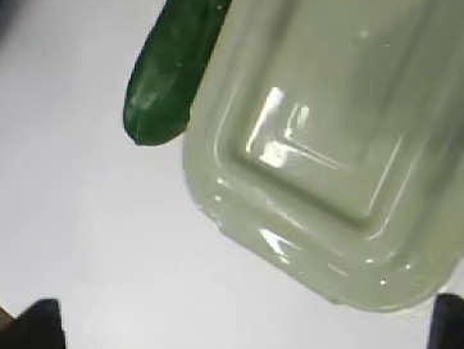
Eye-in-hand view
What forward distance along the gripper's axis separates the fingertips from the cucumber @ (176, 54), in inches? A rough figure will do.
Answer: Roughly 6in ahead of the tips.
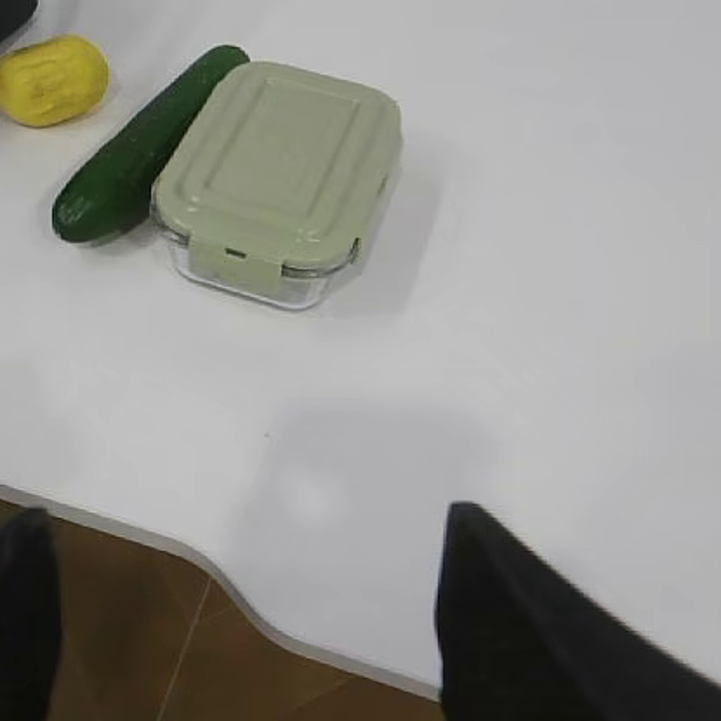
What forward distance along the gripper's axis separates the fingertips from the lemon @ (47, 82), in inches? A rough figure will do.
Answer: Roughly 17in ahead of the tips.
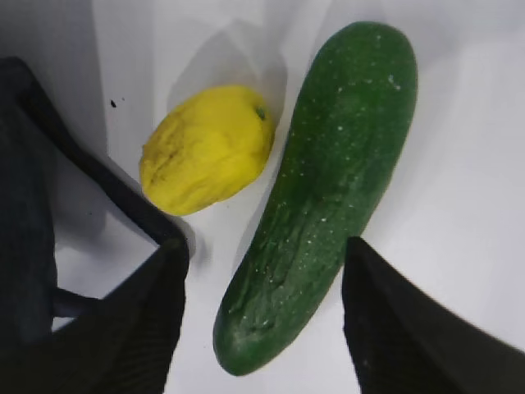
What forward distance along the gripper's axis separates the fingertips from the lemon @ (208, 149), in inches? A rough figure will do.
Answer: Roughly 3in ahead of the tips.
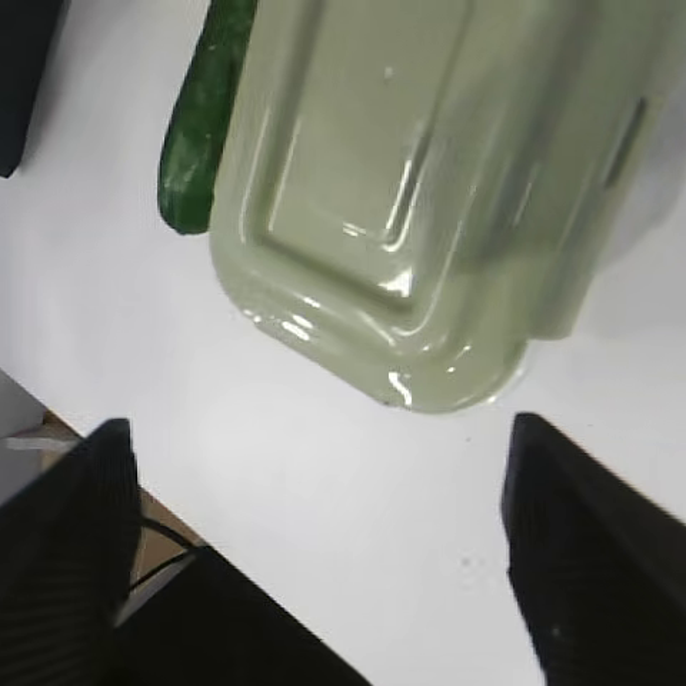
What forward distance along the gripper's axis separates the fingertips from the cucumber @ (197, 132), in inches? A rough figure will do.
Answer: Roughly 6in ahead of the tips.
